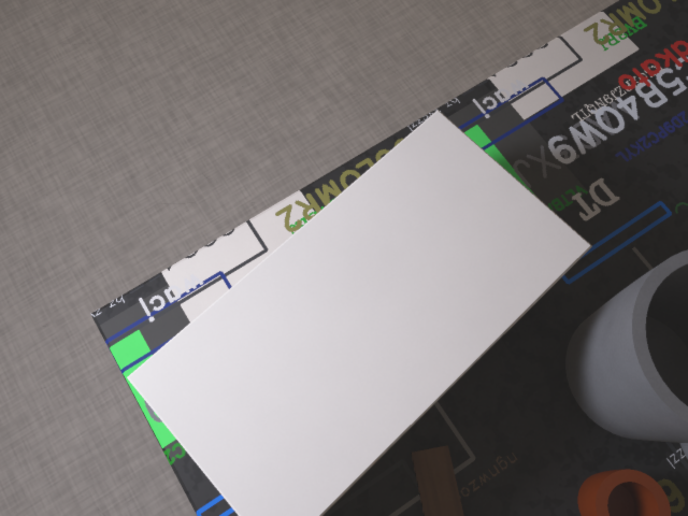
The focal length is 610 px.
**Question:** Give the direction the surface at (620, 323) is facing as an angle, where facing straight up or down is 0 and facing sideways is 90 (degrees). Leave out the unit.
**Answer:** 89

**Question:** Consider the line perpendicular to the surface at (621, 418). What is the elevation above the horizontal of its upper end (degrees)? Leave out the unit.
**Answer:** 3

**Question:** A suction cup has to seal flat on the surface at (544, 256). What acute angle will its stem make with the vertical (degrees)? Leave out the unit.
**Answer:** 0

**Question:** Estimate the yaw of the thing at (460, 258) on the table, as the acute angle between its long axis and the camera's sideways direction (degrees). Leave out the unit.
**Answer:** 43

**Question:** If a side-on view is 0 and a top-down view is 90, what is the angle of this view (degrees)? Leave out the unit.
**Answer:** 72

